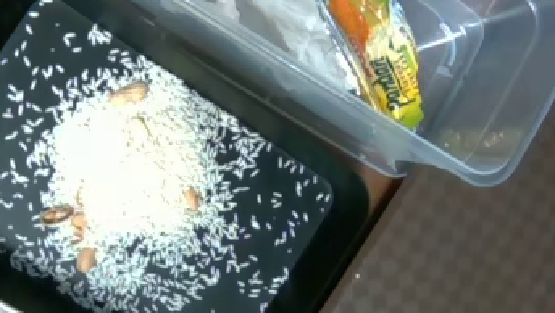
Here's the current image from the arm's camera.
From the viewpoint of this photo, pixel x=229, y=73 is 0.362m away.
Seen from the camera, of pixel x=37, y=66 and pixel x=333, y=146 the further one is pixel x=333, y=146.
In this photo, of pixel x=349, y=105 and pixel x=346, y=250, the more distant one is pixel x=346, y=250.
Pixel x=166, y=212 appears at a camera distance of 0.355m.
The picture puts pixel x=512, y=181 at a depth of 0.434m.
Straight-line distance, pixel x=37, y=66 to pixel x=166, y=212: 0.128m.
